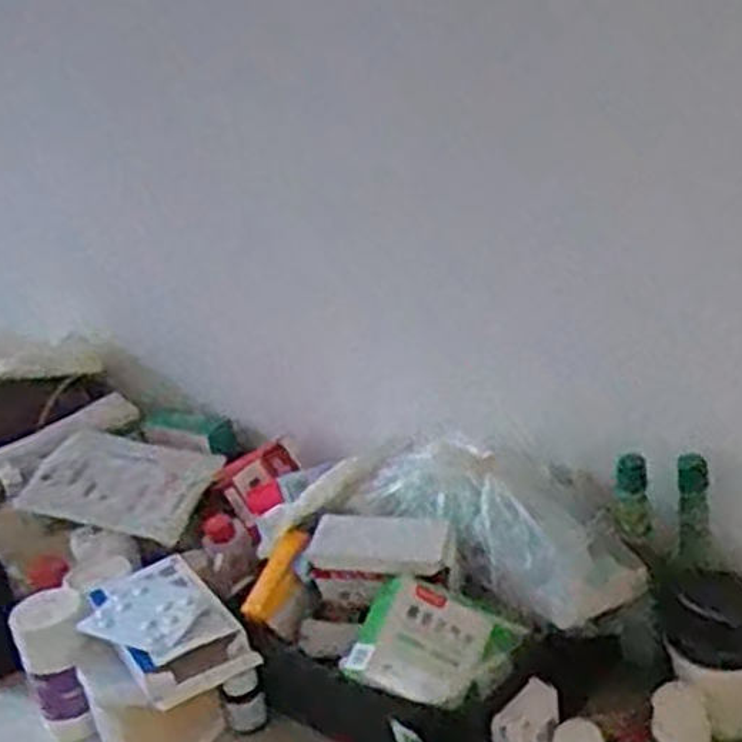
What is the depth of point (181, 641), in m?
0.753
